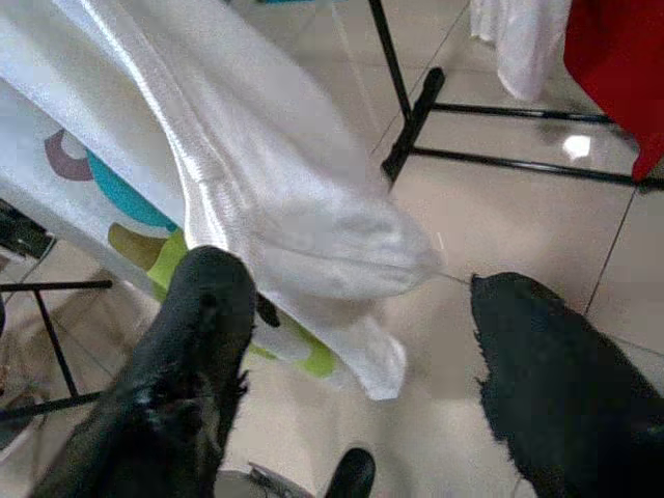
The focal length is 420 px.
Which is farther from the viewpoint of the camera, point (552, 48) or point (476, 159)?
point (476, 159)

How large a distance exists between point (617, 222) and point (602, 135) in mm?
211

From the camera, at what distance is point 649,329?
2.162ft

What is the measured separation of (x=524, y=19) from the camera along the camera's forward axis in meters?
0.609

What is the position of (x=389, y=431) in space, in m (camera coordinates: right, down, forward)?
(0.097, 0.328, 0.727)

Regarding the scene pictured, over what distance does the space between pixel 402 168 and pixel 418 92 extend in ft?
0.876

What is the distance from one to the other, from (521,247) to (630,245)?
0.176 meters

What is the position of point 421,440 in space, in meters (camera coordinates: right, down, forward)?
(0.149, 0.334, 0.703)

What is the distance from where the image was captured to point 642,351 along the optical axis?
649mm

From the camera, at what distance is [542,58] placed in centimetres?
67.5

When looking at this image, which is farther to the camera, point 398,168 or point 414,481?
point 398,168

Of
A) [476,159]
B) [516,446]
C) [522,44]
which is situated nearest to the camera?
[516,446]

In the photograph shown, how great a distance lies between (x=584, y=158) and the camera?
844mm

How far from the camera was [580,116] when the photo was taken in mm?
879

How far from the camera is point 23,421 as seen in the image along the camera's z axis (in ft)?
3.432

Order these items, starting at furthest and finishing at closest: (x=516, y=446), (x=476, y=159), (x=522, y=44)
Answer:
(x=476, y=159) > (x=522, y=44) > (x=516, y=446)

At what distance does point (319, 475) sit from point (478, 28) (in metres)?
0.841

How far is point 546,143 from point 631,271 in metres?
0.322

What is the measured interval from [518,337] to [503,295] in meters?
0.017

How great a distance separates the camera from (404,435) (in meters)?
0.715

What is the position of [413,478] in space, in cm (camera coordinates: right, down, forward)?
(13.1, 38.7, 68.2)

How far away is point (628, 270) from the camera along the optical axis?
2.333 ft

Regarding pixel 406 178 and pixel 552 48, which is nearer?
pixel 552 48
